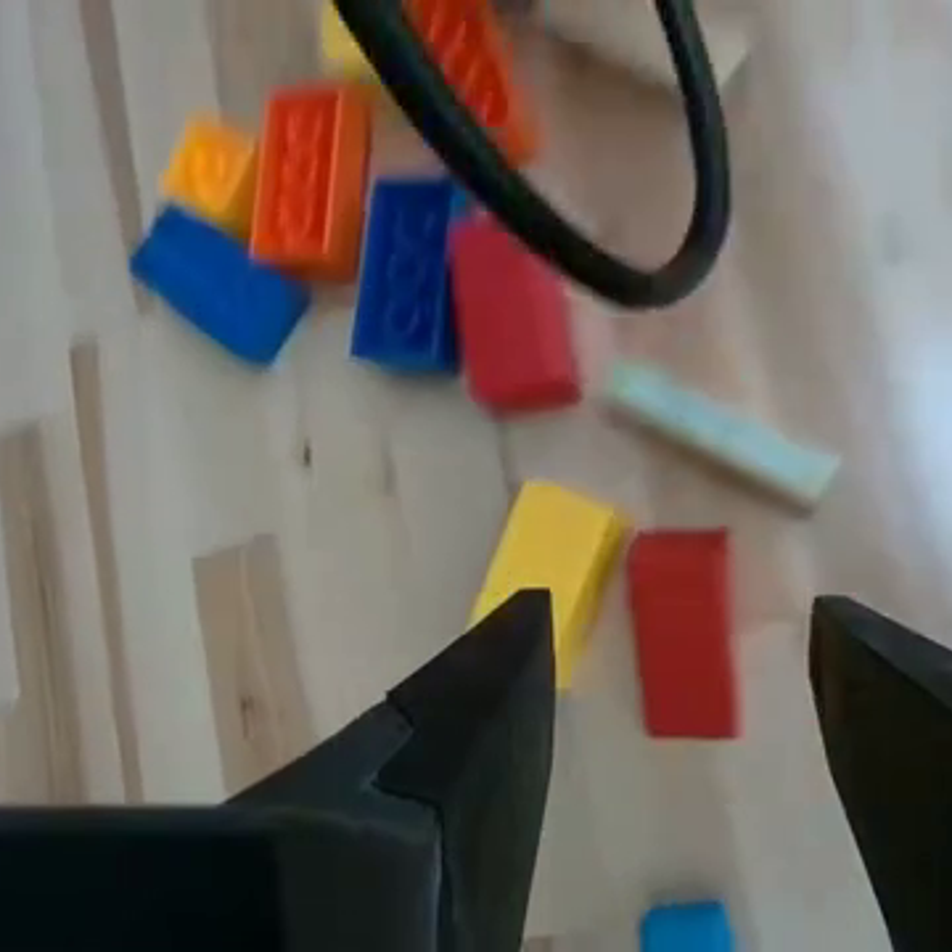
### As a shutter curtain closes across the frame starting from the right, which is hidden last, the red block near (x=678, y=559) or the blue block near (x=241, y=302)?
the blue block

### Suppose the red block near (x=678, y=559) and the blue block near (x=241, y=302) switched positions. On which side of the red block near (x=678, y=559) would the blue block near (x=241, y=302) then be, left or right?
right

